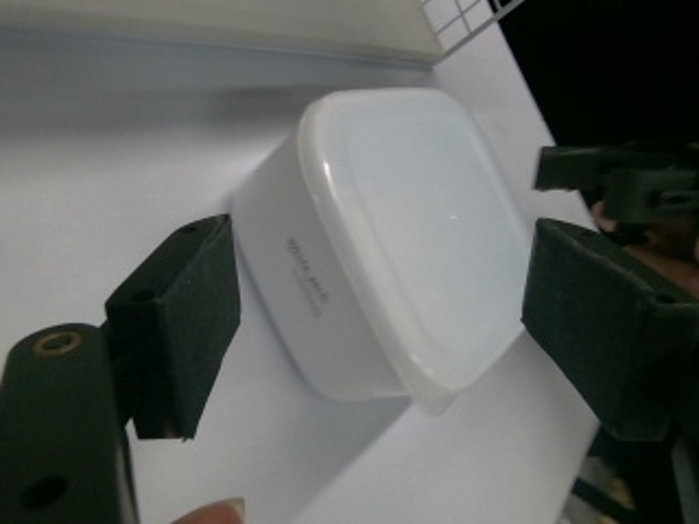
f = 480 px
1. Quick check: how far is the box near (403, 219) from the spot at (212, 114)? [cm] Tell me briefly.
10.3 cm or so.
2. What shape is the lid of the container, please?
A square with rounded corners
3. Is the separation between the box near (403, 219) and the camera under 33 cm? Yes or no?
Yes
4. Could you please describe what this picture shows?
A pale plastic container with a lid sits on a white surface between the two dark jaws of a gripper.
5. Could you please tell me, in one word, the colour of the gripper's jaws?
Black
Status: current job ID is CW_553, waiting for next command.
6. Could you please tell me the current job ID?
CW_553
